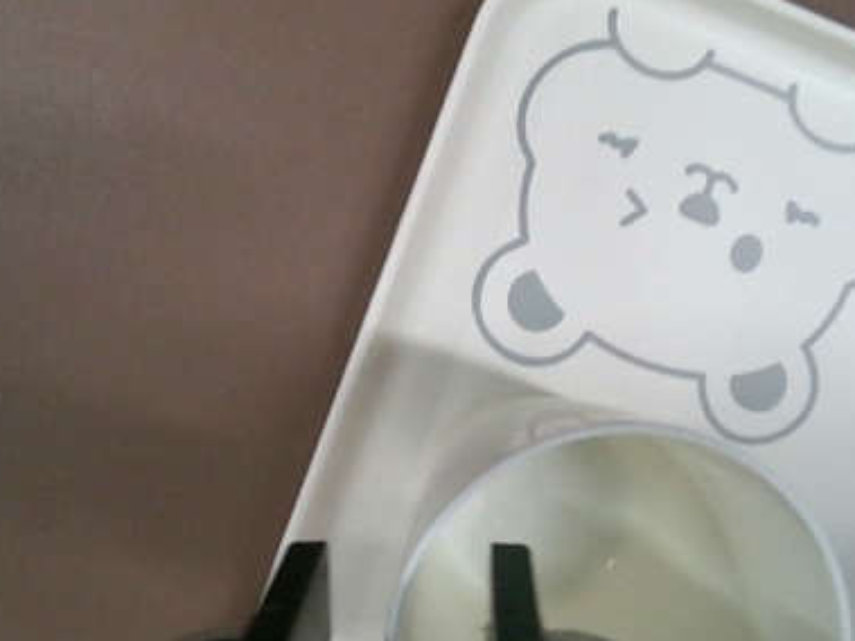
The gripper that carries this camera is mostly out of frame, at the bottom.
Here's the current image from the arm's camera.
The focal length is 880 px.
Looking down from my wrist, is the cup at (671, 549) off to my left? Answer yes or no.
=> No
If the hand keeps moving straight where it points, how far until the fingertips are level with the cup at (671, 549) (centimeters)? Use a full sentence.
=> The cup at (671, 549) lies ahead of the gripper tips, along the gripper axis, by 4.4 centimeters.
